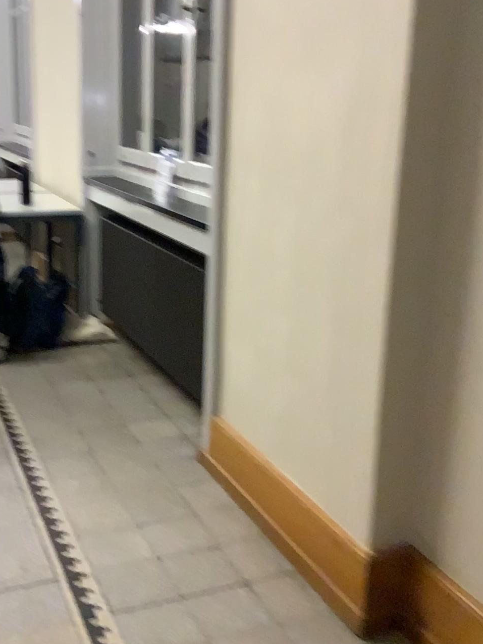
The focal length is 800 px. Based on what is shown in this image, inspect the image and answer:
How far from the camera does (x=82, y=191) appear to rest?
14.5 feet

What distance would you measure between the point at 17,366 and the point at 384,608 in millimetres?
2457

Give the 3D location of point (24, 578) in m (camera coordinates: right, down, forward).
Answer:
(-0.61, 0.72, 2.25)

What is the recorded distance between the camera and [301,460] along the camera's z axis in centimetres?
236

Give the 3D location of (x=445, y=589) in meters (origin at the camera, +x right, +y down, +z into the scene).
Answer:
(0.49, 0.64, 1.99)

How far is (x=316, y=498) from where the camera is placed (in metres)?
2.30

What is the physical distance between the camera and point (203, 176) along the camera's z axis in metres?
3.17

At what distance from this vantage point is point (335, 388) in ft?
7.06

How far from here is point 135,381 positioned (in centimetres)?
386

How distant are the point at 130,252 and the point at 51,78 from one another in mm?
1603

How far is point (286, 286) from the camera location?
7.69 feet

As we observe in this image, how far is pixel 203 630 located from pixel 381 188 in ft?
3.95

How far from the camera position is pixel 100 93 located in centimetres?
429

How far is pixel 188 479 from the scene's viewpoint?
288 centimetres

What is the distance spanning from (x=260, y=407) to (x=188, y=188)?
3.65 feet

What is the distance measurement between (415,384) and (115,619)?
979mm

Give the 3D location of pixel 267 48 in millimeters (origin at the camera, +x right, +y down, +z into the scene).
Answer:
(77, -806, 2340)

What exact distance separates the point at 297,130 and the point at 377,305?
22.1 inches
